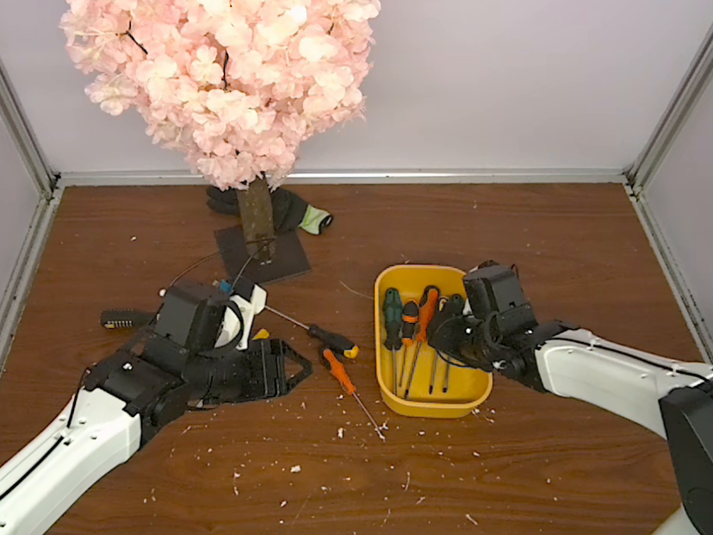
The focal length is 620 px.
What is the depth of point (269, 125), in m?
0.68
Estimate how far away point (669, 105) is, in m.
1.12
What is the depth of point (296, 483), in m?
0.86
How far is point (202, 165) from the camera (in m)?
0.83
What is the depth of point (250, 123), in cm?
65.9
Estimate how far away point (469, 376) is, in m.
0.95
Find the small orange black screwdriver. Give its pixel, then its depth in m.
(409, 318), 1.003 m
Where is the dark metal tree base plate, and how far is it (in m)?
(288, 258), 1.113 m
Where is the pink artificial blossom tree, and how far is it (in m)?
(238, 22), 0.623 m
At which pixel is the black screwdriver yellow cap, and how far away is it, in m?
(351, 352), 0.966 m
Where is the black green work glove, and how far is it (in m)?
(291, 213), 1.157 m
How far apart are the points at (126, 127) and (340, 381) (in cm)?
48.5
